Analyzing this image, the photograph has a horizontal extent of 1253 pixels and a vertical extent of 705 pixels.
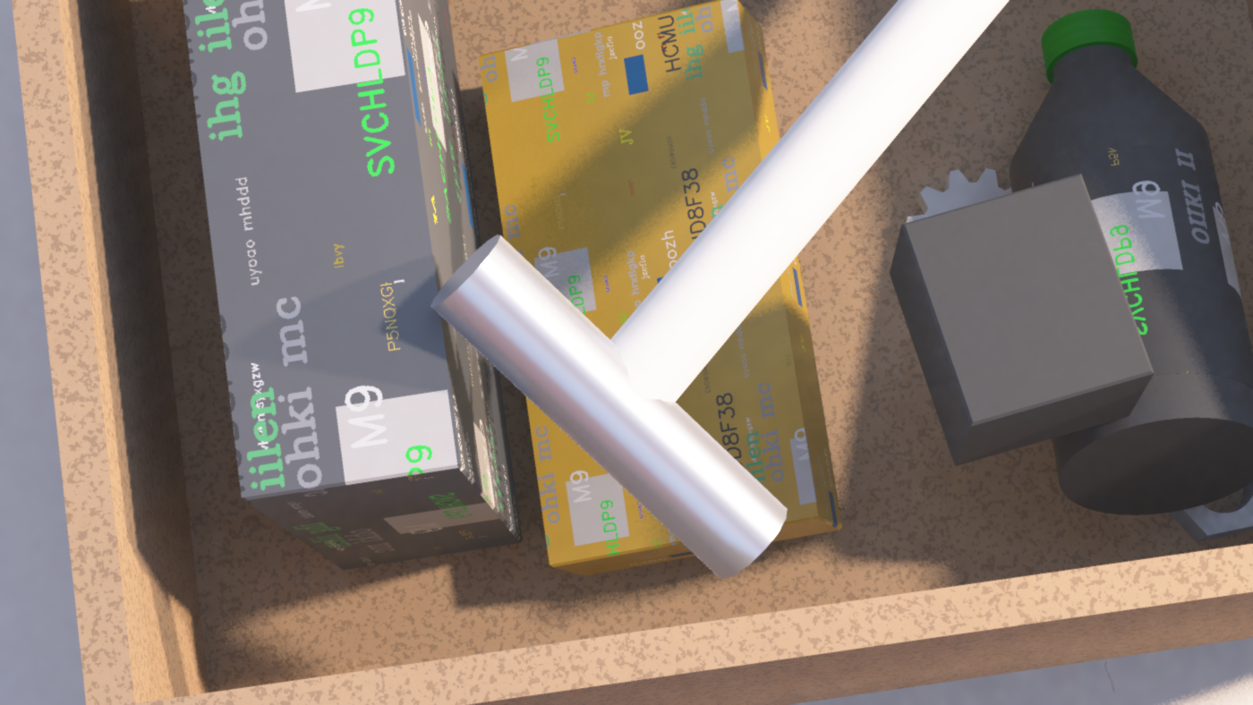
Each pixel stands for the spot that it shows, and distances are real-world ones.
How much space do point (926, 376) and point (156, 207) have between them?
27.2 cm

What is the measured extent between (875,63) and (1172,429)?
145 millimetres

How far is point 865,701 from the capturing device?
2.996ft

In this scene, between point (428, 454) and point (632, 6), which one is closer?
point (428, 454)

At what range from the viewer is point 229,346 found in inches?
30.18

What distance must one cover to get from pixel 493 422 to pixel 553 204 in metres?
0.08

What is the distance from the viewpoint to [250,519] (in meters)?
0.92

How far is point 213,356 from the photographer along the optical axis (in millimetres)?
930

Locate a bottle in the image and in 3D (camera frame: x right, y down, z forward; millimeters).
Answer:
[1158, 271], at (161, -24, 855)

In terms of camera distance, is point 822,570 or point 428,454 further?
point 822,570

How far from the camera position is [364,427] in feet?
2.49

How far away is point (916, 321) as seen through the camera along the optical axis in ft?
2.71

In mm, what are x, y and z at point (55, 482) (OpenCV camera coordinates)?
(-186, 43, 923)

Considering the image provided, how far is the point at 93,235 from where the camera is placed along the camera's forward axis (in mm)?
785

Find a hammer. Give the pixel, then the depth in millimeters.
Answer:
(706, 295), 768 millimeters

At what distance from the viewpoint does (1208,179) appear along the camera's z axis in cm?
88.6

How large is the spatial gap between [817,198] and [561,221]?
138 mm

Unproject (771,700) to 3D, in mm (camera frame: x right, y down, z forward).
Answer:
(45, 108, 882)

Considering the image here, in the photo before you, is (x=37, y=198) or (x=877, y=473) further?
(x=877, y=473)
